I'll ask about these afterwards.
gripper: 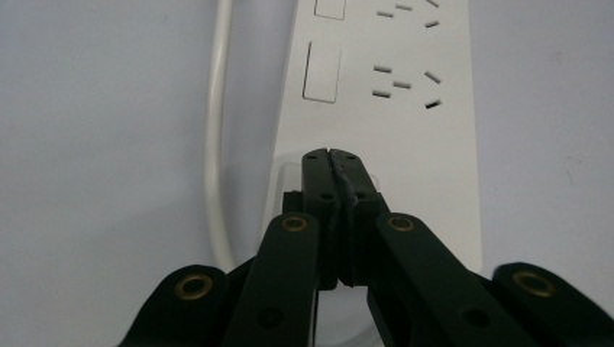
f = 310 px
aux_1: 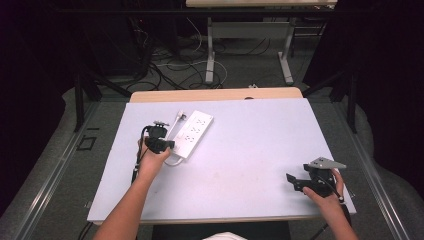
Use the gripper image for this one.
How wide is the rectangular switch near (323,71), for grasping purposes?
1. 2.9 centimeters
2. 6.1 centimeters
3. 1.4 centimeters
3. 1.4 centimeters
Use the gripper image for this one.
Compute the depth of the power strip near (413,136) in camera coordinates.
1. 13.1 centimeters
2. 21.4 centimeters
1. 13.1 centimeters
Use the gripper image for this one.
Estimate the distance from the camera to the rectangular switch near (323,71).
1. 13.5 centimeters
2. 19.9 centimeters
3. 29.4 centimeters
1. 13.5 centimeters
